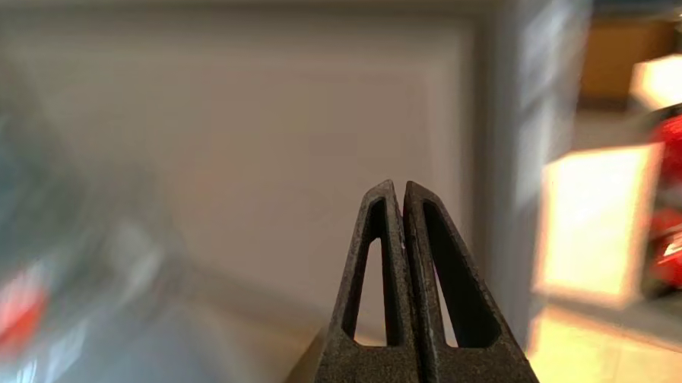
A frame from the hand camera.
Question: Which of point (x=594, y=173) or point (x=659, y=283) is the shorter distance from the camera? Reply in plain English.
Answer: In the depth comparison of point (x=594, y=173) and point (x=659, y=283), the closer one is point (x=659, y=283).

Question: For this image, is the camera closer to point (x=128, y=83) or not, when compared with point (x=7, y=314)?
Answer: Yep

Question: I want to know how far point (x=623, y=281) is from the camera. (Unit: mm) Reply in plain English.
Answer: From where the picture was taken, point (x=623, y=281) is about 475 mm away.

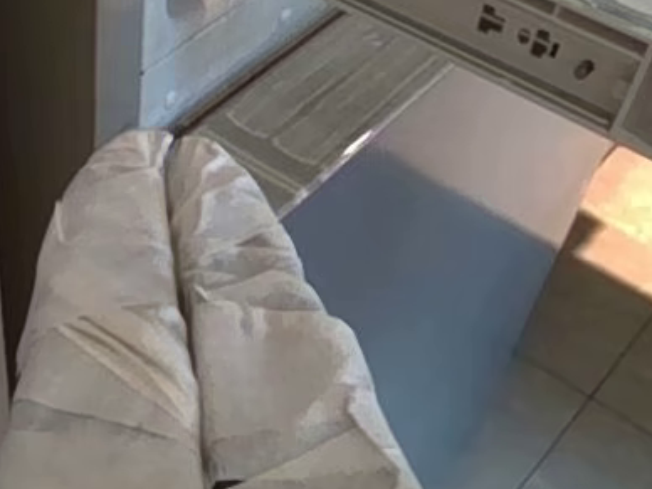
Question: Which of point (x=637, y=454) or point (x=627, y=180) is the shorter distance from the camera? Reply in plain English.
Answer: In the depth comparison of point (x=637, y=454) and point (x=627, y=180), the closer one is point (x=637, y=454).

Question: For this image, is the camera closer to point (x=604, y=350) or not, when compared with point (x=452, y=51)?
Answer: Nope

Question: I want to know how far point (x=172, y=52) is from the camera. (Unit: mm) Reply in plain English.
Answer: From where the picture was taken, point (x=172, y=52) is about 422 mm away.

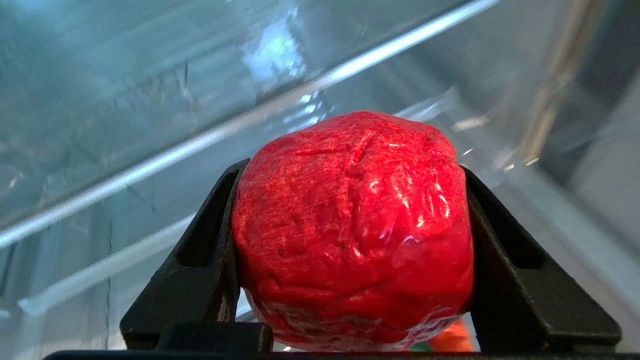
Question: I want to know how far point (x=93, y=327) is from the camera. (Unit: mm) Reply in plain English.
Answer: From where the picture was taken, point (x=93, y=327) is about 314 mm away.

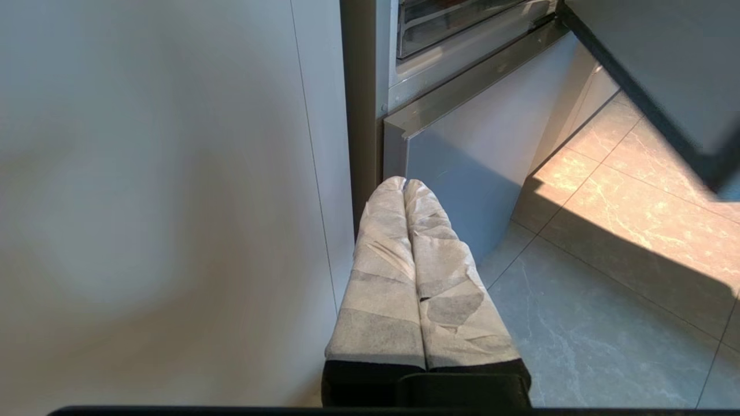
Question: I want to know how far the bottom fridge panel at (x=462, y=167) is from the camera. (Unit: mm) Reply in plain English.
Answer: From where the picture was taken, the bottom fridge panel at (x=462, y=167) is about 700 mm away.

